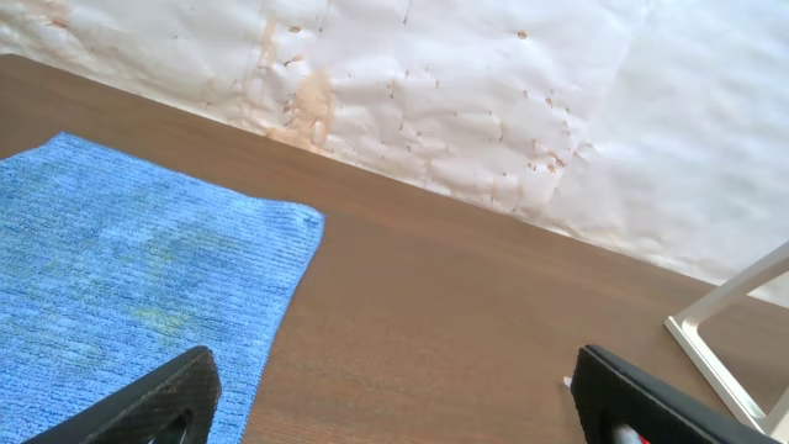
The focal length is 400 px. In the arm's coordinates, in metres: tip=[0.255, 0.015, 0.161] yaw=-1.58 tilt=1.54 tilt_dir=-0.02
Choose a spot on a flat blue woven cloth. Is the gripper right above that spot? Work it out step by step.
Flat blue woven cloth: at (123, 271)
Spot straight below the gripper: below the picture
Gap right in the picture ≈ -0.169 m
Gap up in the picture ≈ 0.167 m
Picture right, in the arm's axes = (cos(yaw), sin(yaw)) = (cos(-1.58), sin(-1.58)) = (-0.009, -1.000)
Picture up, in the arm's axes = (-sin(yaw), cos(yaw)) = (1.000, -0.009)
Move = gap right * picture right + gap up * picture up = -0.169 * (-0.009, -1.000) + 0.167 * (1.000, -0.009) = (0.169, 0.167) m
Goal = tip + move = (0.255, 0.015) + (0.169, 0.167) = (0.424, 0.182) m
Length of the move = sqrt(0.169^2 + 0.167^2) = 0.238 m
Lined up (within 0.02 m)? 0.238 >= 0.02, so no
